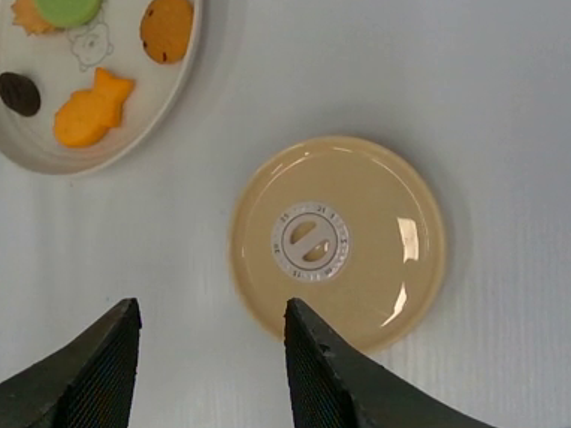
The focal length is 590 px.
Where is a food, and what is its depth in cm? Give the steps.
Pixel: (93, 112)
Opposite edges: (60, 142), (127, 80)
Size in the image = √((127 − 60)² + (142 − 80)²) = 91 px
Actual size ≈ 6.0 cm
Distance from the camera = focal length × actual size ÷ size in the image = 590 × 6.0 ÷ 91 = 38.9 cm
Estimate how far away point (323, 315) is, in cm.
30.8
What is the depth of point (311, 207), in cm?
31.2
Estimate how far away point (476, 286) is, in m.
0.28
